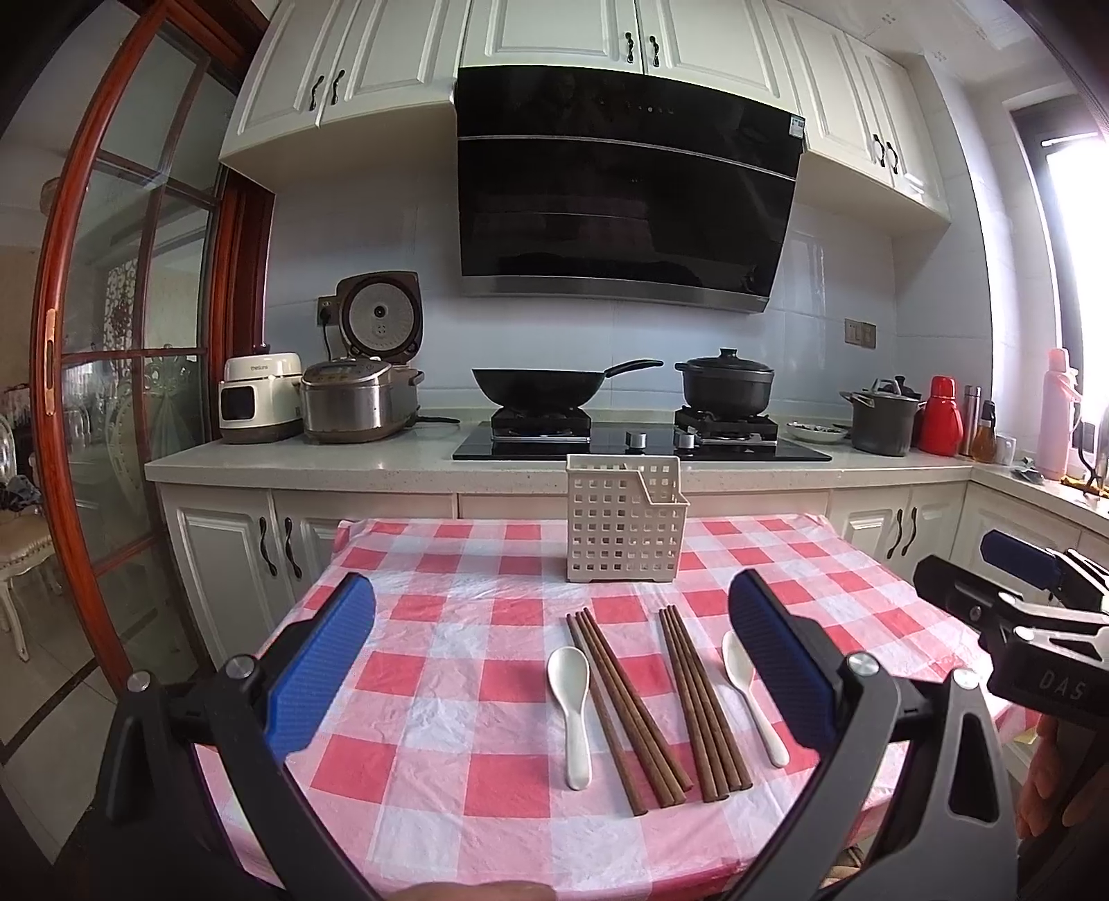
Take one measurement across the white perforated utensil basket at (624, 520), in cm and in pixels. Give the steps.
True size ≈ 14.3 cm
Edges: (566, 519), (685, 519)
Apparent size = 685 - 566 = 119 px
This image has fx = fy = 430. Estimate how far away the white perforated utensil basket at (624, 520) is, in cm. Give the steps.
Distance from the camera = focal length · true size / apparent size = 430 · 14.3 / 119 = 51.7 cm
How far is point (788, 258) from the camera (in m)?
1.195
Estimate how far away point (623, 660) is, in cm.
36.6
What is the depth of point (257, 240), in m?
1.046
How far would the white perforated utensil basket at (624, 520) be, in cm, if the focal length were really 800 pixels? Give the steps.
Distance from the camera = focal length · true size / apparent size = 800 · 14.3 / 119 = 96.1 cm
